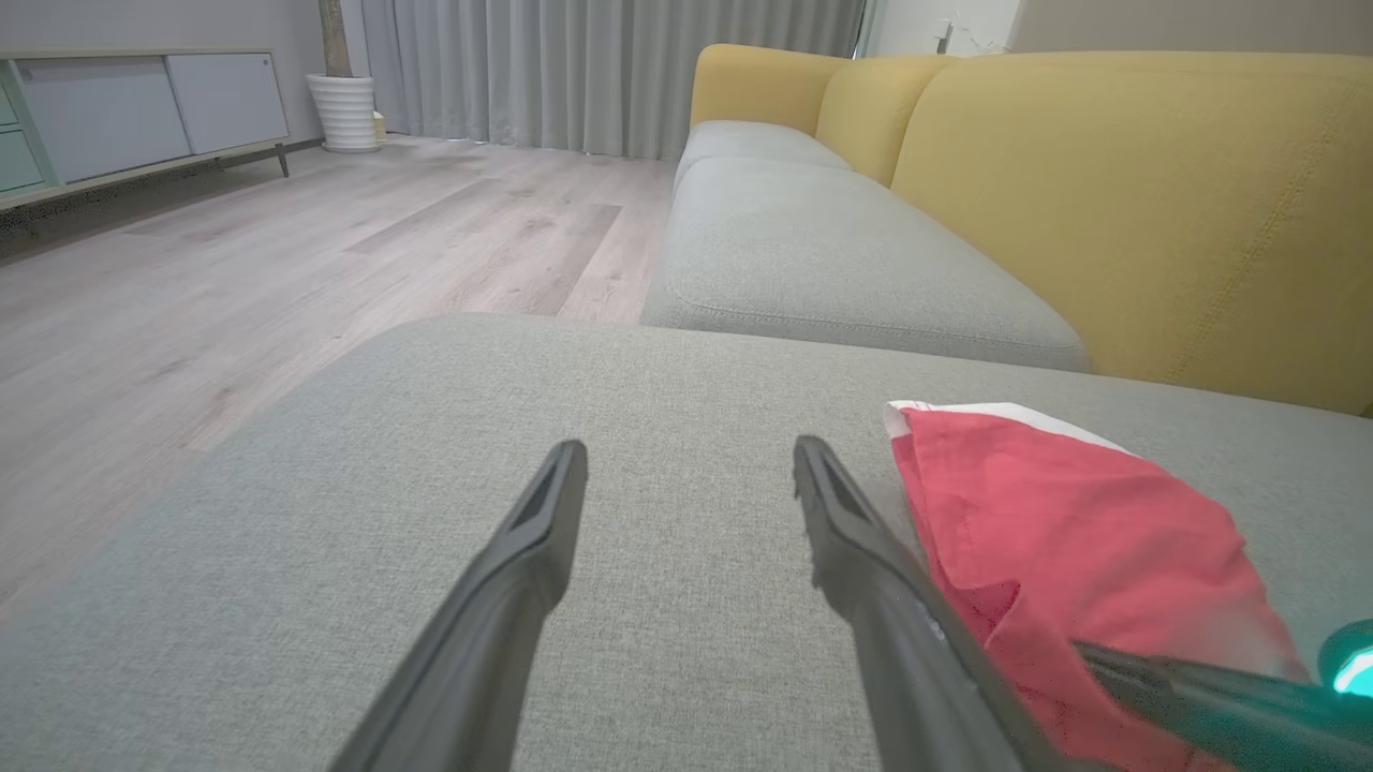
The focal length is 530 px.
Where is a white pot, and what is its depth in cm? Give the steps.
Pixel: (340, 94)
Edge pixels: (320, 115), (372, 110)
Apparent span = √((372 - 320)² + (115 - 110)²) = 52 px
Actual span ≈ 26.9 cm
Distance = focal length × actual span / apparent span = 530 × 26.9 / 52 = 274.2 cm
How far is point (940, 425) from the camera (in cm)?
23.9
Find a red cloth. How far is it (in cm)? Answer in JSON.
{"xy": [1084, 550], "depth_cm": 19.7}
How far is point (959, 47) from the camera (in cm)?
179.7
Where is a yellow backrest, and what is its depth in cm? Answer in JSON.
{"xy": [1151, 175], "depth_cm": 62.4}
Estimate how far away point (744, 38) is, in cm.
313.2
